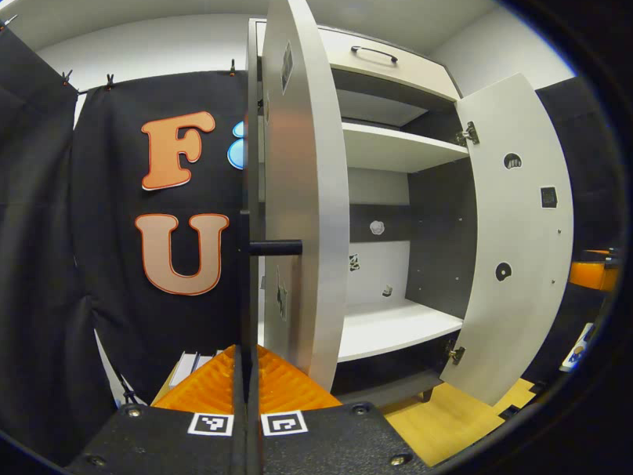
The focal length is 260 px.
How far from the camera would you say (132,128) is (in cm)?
40.8

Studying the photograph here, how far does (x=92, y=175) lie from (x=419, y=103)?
68.5cm

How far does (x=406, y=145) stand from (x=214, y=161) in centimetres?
39.5

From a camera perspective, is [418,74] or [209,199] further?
[209,199]

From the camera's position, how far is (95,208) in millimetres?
398

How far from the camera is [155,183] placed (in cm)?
44.2

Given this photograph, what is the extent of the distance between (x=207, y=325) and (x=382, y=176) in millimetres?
523

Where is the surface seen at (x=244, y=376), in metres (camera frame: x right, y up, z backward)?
(-0.030, -0.078, -0.102)

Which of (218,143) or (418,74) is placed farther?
(218,143)

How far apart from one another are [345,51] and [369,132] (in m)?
0.127

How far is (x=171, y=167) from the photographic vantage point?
1.482 ft

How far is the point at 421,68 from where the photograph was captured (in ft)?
0.891

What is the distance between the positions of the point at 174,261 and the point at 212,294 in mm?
119

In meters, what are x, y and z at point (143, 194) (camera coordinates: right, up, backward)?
(-0.365, 0.104, -0.436)

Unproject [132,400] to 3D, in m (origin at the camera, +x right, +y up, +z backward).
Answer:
(-0.477, -0.576, -0.436)

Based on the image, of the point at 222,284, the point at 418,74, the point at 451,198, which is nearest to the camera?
the point at 418,74

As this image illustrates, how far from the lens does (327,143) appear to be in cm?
10.4

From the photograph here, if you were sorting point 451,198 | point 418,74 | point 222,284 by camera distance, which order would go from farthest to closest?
point 222,284 > point 451,198 > point 418,74

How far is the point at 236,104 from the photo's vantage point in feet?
1.619

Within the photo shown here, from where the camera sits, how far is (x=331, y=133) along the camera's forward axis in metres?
0.104

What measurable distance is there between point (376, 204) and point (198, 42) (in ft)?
2.411

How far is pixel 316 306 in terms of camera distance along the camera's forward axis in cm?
10.5
